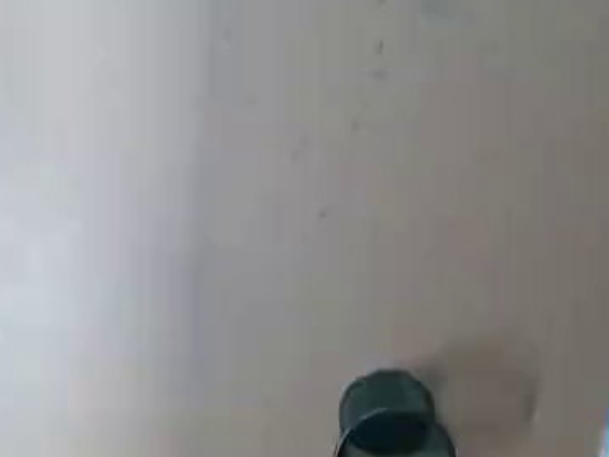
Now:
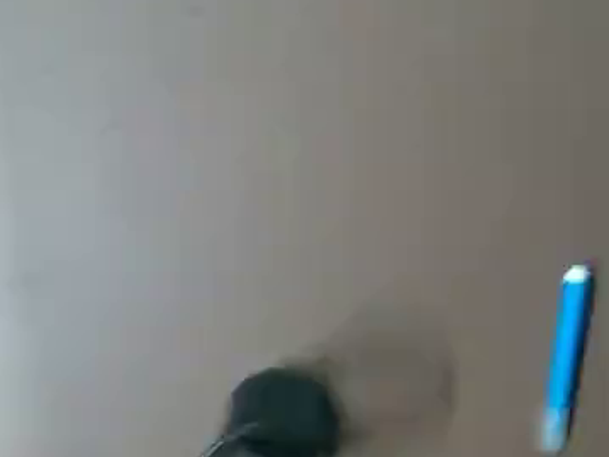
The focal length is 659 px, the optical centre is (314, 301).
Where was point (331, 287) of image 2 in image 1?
[453, 309]
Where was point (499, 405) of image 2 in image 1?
[571, 424]
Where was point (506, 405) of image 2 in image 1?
[576, 425]
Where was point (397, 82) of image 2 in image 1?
[533, 157]
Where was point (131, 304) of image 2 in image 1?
[287, 300]
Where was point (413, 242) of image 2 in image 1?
[524, 281]
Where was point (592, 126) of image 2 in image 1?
out of view
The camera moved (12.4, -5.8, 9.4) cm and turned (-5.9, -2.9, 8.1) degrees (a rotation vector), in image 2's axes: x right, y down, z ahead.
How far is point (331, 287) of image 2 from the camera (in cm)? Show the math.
In image 1: (453, 309)
Lens distortion: small
Without the rotation = (453, 309) rotated by (5.9, 2.9, -8.1) degrees = (484, 218)
Parallax in x = 484 - 331 = 153 px
Pixels from centre = 484 - 314 = 170 px
Depth = (focal length * move right - pixels from centre * move ahead) / parallax = (659 * 12.4 - 170 * 9.4) / 153 = (8171.6 - 1598) / 153 = 6573.6 / 153 = 43.0 cm
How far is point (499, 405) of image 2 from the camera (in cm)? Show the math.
In image 1: (571, 424)
Lens distortion: small
Without the rotation = (571, 424) rotated by (5.9, 2.9, -8.1) degrees = (617, 317)
Parallax in x = 617 - 499 = 118 px
Pixels from centre = 617 - 314 = 303 px
Depth = (focal length * move right - pixels from centre * move ahead) / parallax = (659 * 12.4 - 303 * 9.4) / 118 = (8171.6 - 2848.2) / 118 = 5323.4 / 118 = 45.1 cm
